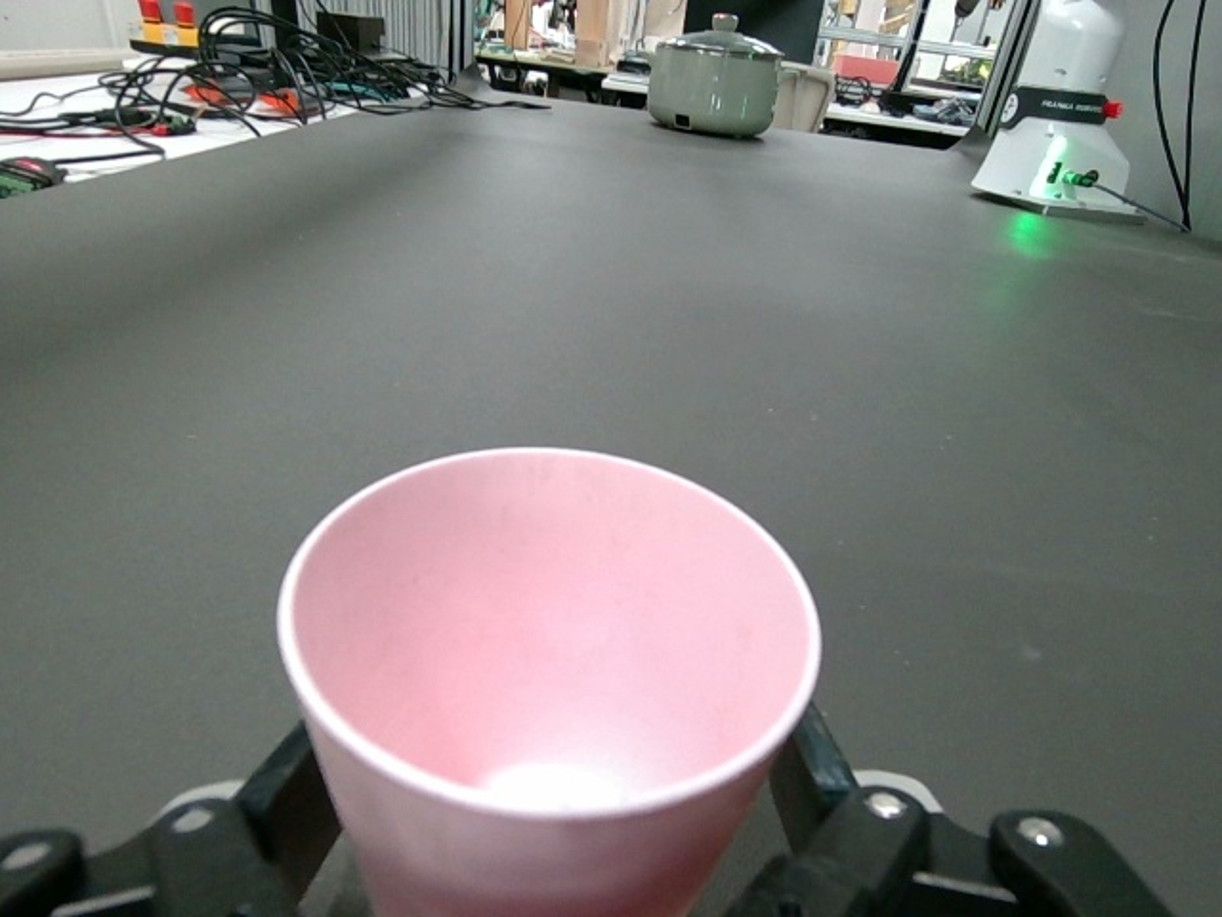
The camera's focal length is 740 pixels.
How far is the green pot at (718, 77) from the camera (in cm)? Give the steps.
Physical size ≈ 24.4 cm
Opposite edges: (649, 65), (777, 82)
Size in pixels = √((777 - 649)² + (82 - 65)²) = 129 px
Depth = focal length · physical size / size in pixels = 740 · 24.4 / 129 = 140.0 cm
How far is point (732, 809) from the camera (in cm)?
9.2
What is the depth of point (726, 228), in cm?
69.6
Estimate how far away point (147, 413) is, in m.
0.29
